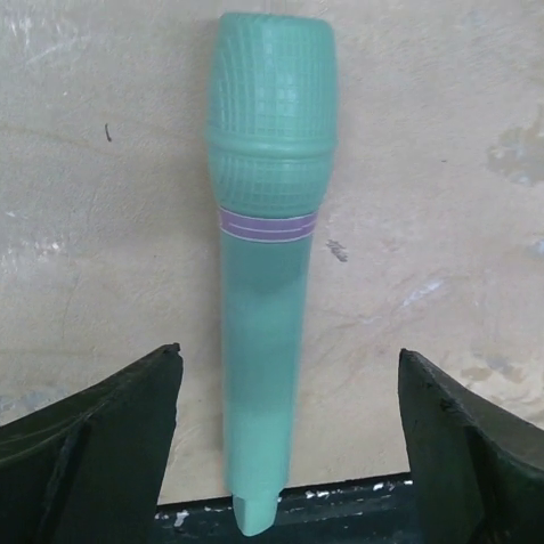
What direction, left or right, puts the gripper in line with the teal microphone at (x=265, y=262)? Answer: left
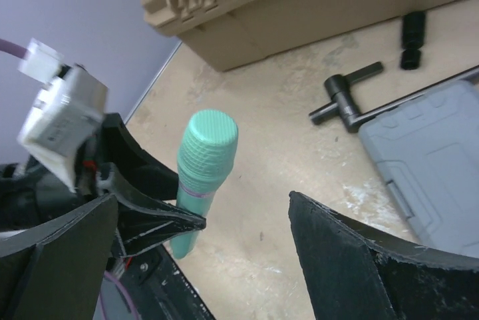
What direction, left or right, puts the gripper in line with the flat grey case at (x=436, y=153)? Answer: right
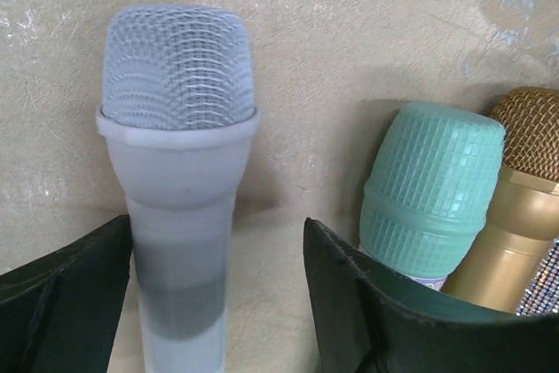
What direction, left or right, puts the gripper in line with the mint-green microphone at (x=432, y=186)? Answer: right
